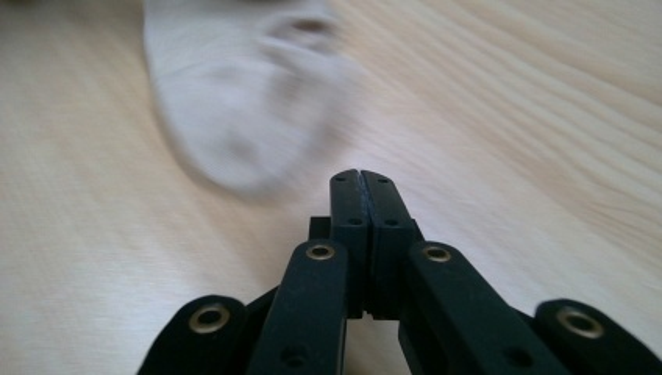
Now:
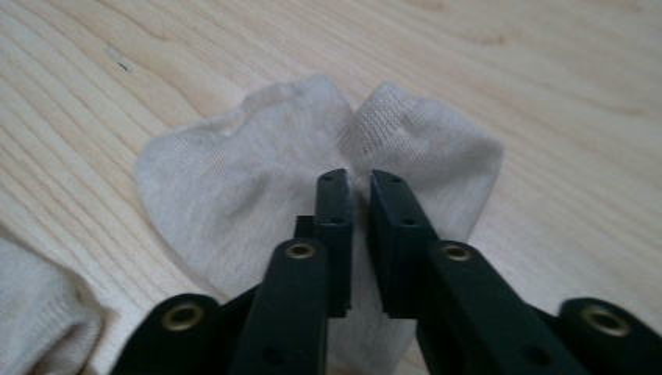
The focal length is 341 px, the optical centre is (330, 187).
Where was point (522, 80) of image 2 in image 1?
out of view
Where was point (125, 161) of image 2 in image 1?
[422, 38]
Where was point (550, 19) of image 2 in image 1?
out of view
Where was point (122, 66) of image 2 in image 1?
out of view
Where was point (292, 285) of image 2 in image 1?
on the gripper
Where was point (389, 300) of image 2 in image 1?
on the gripper
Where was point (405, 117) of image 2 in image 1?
out of view
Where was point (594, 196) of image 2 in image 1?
out of view
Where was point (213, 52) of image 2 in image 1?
out of view
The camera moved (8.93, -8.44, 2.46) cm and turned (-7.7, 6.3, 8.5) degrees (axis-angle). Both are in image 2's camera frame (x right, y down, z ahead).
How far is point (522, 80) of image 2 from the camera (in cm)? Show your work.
Match in image 1: out of view, so can't triangulate
Estimated depth: about 14.5 cm
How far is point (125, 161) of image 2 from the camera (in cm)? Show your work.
Match in image 1: (422, 38)
Lens distortion: small
Corrected for the turn = (422, 38) rotated by (7.7, -6.3, -8.5) degrees = (361, -27)
Parallax in x = 361 - 125 = 236 px
Pixels from centre = 361 - 330 = 31 px
Depth = (focal length * move right - pixels from centre * move ahead) / parallax = (341 * 8.93 - 31 * 2.46) / 236 = (3045.13 - 76.26) / 236 = 2968.87 / 236 = 12.6 cm
